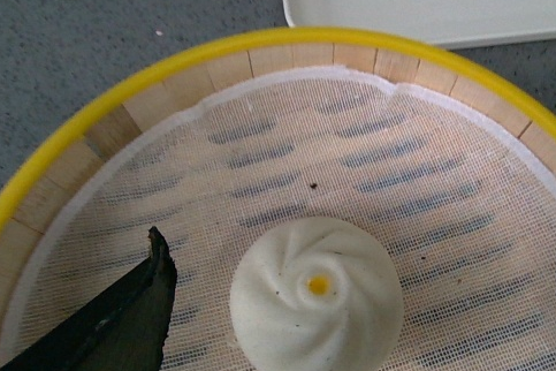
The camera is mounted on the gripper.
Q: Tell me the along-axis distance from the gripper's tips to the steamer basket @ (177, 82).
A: 3.6 in.
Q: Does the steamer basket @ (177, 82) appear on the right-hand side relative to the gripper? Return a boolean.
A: false
